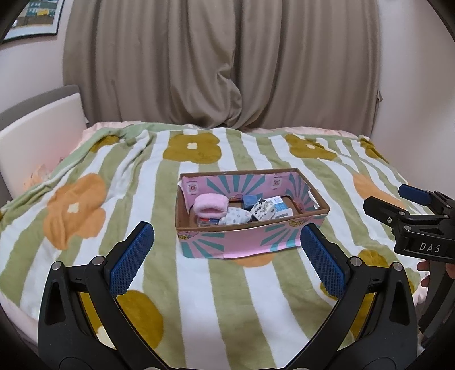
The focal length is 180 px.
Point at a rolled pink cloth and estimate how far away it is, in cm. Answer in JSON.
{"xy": [211, 205], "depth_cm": 40.0}
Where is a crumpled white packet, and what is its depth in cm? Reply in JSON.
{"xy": [235, 216], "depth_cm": 41.3}
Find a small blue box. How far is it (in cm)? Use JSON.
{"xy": [250, 200], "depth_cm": 47.1}
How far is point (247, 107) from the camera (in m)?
0.943
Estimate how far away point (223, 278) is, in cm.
33.7
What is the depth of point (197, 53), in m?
0.731
